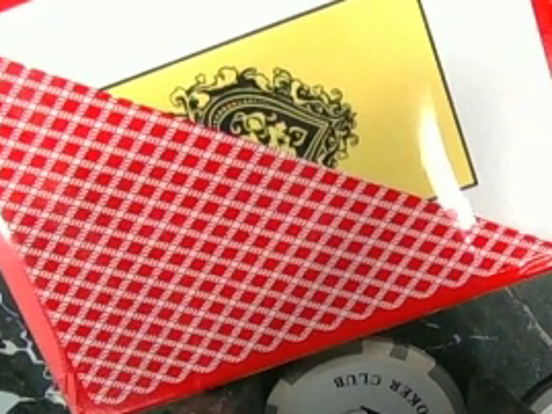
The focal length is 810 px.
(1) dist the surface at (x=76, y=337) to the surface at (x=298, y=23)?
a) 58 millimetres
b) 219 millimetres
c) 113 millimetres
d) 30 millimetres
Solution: a) 58 millimetres
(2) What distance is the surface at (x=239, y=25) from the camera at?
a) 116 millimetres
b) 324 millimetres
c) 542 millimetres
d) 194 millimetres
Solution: a) 116 millimetres
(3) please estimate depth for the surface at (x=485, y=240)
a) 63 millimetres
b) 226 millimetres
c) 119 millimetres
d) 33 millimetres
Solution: c) 119 millimetres
